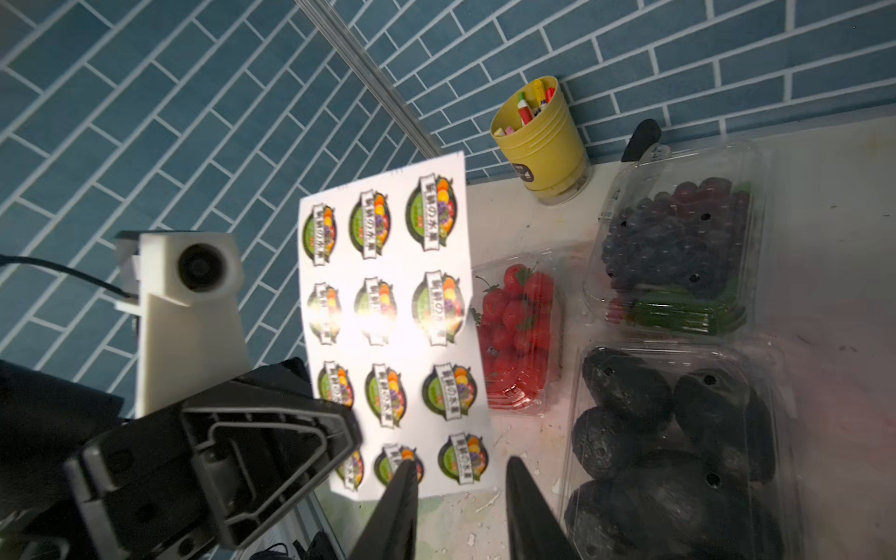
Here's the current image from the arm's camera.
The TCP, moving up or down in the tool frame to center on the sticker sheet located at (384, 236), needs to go 2 inches up.
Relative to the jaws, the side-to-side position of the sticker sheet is 1 inch to the left.
